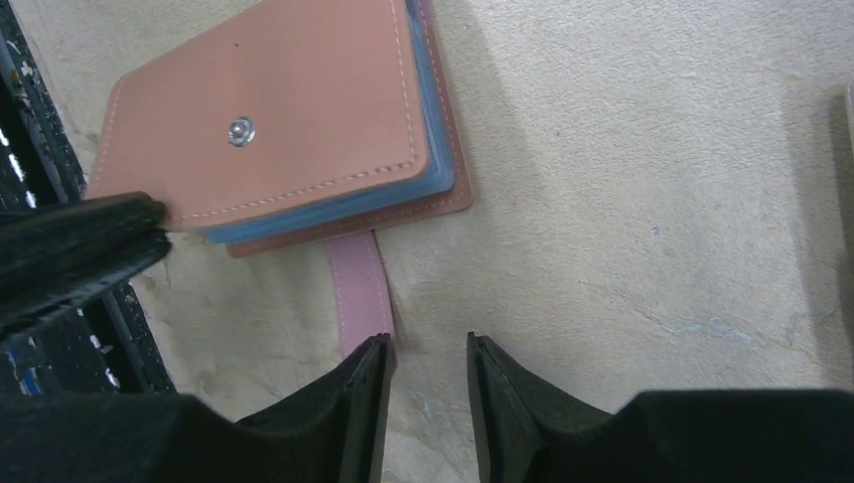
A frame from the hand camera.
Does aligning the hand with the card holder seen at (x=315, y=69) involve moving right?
No
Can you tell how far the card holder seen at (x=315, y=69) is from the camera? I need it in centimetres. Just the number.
11.5
